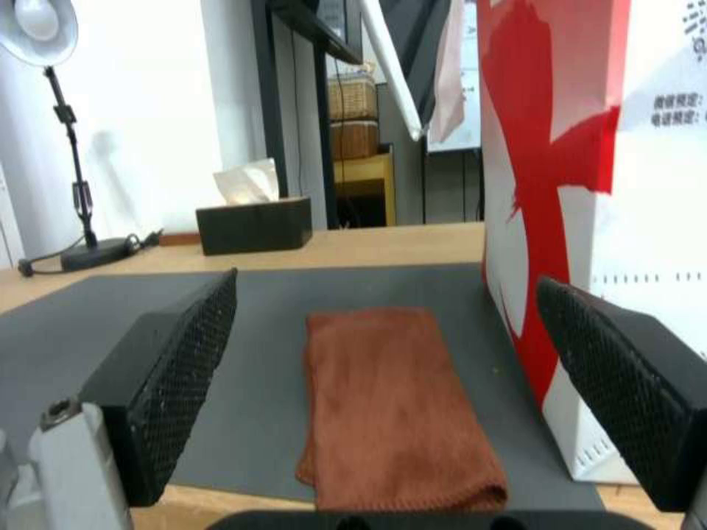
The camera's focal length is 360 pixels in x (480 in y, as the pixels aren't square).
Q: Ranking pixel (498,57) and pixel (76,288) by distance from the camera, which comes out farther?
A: Pixel (76,288)
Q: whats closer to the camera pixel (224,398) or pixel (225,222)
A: Pixel (224,398)
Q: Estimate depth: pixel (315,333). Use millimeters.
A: 307 millimeters
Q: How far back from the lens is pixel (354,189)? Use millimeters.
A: 2490 millimeters
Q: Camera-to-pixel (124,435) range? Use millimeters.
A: 74 millimeters
